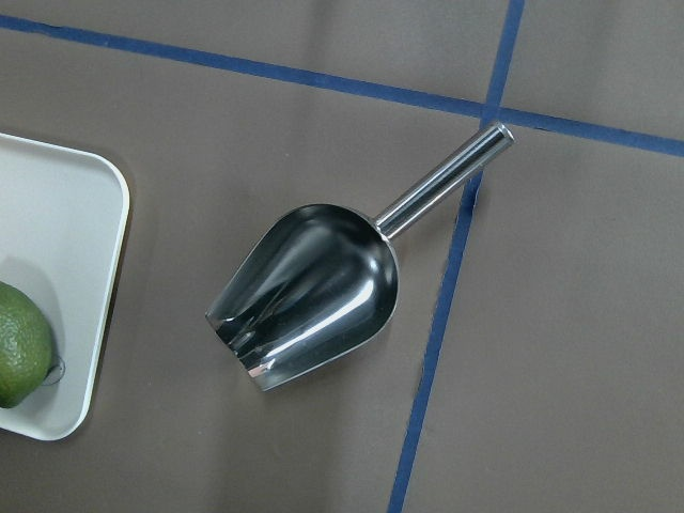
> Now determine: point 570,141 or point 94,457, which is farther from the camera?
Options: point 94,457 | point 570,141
point 94,457
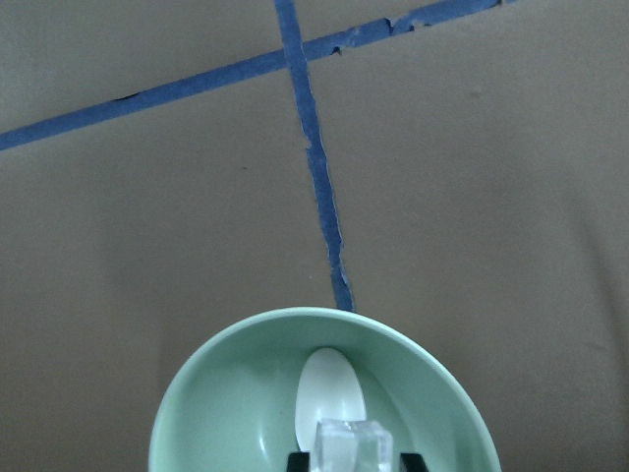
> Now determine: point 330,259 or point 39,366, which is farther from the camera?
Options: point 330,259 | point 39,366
point 39,366
